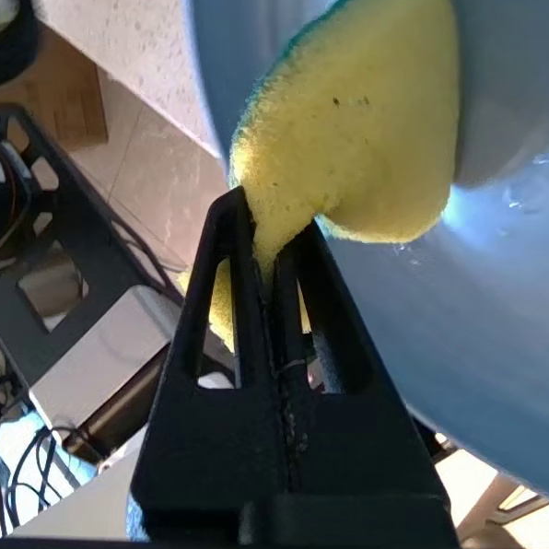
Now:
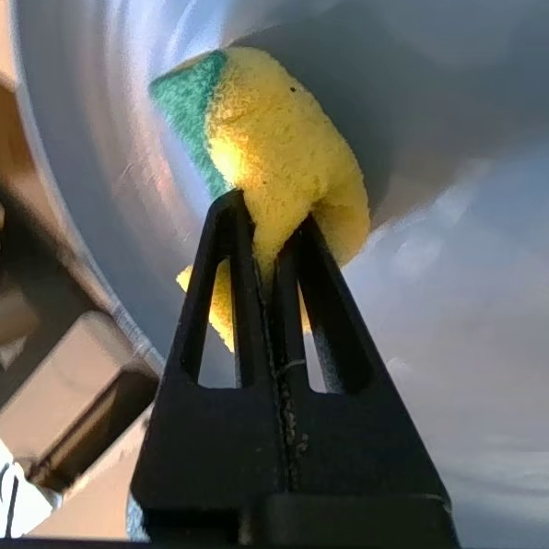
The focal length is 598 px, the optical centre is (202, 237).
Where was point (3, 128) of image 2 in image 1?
[51, 107]
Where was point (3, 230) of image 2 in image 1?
[56, 198]
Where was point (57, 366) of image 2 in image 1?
[102, 336]
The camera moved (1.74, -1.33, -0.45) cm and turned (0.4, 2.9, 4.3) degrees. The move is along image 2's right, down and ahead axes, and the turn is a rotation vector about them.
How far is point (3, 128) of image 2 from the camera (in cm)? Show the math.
Same point in image 1: (51, 107)
Lens distortion: small
With the camera's turn undone = (51, 107) rotated by (-0.4, -2.9, -4.3) degrees = (9, 122)
Shift in x = 9 - 3 = 6 px, too small to triangulate
Estimated depth ~ 145.9 cm
